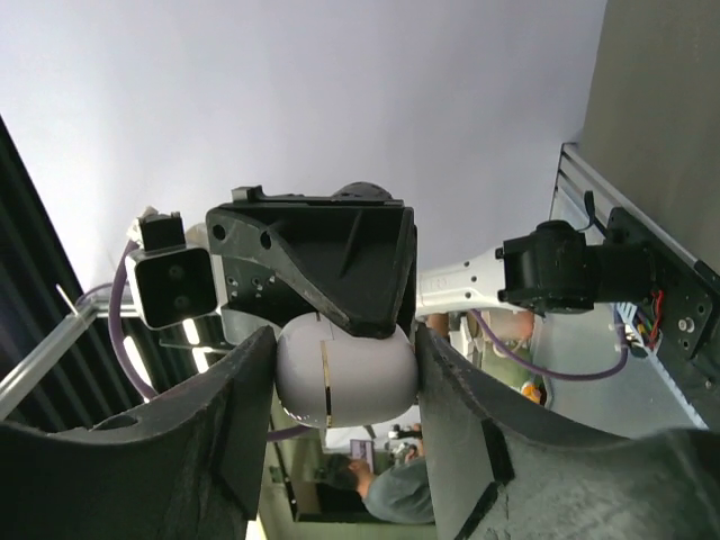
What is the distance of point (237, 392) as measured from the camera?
9.2cm

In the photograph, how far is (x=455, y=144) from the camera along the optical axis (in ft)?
2.319

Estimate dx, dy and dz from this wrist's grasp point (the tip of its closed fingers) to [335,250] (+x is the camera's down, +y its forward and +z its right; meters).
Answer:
(-0.030, 0.037, -0.006)

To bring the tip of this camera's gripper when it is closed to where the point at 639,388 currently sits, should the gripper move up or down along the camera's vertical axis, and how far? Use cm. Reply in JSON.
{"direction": "down", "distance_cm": 10.9}

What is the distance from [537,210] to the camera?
2.495 ft

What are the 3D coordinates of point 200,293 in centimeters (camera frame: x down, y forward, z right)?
(1.1, 25.5, -9.2)

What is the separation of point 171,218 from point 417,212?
574 millimetres

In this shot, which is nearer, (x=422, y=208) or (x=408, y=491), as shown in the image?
(x=422, y=208)

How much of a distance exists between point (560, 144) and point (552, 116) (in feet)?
0.158

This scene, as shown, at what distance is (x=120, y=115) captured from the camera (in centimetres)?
71.3

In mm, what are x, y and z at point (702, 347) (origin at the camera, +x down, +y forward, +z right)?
(65, 384, 302)

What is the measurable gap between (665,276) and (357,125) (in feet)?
1.549

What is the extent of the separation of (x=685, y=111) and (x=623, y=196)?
0.129m

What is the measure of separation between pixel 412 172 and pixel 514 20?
25.8 cm

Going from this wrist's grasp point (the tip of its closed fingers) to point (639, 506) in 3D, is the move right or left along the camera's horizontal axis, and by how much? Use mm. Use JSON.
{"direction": "right", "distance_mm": 28}

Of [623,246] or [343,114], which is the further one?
[343,114]

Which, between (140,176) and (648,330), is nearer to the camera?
(648,330)

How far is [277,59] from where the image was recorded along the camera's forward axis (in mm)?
652

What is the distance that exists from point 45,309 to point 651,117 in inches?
91.07

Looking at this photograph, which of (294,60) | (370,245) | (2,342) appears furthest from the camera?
(2,342)

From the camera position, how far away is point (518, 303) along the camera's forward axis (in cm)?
45.4

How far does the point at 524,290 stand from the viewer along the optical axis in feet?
1.440

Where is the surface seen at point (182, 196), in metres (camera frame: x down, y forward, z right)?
(-0.139, 0.789, -0.318)

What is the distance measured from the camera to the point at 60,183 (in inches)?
31.19

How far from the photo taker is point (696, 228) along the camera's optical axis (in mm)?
392

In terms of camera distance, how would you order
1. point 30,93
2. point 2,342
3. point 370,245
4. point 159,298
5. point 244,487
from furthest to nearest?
1. point 2,342
2. point 30,93
3. point 159,298
4. point 370,245
5. point 244,487

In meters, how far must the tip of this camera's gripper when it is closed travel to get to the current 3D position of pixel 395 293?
0.021
